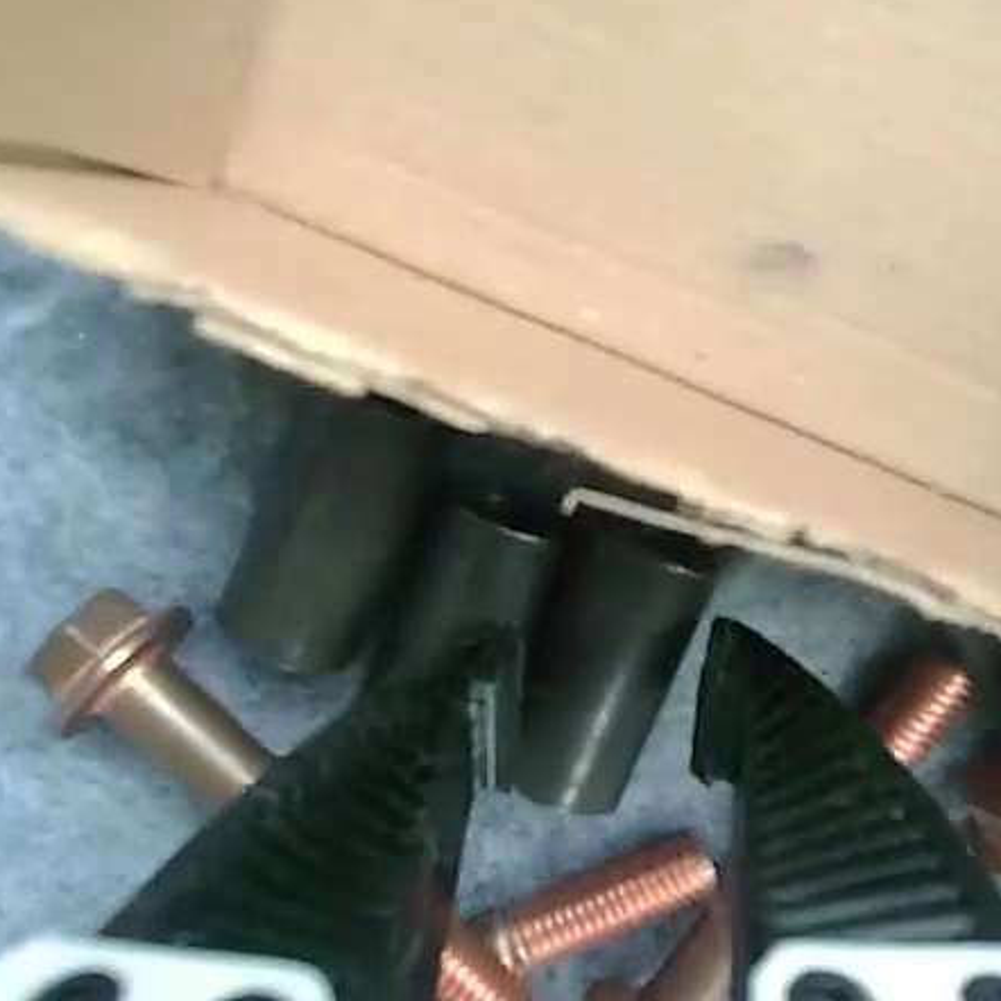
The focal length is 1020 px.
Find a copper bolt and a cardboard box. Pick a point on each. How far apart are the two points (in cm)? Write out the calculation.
Copper bolt: at (617, 897), depth ≈ 13.5 cm
Cardboard box: at (818, 220), depth ≈ 11.8 cm
Difference in the image plane ≈ 8.8 cm
Depth difference = 13.5 - 11.8 = 1.7 cm
Straight-line distance = √(difference in the image plane² + depth difference²) = √(8.8² + 1.7²) = 9.0 cm
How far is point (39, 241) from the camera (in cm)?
7.3
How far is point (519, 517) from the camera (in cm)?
11.9
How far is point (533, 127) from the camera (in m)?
0.116
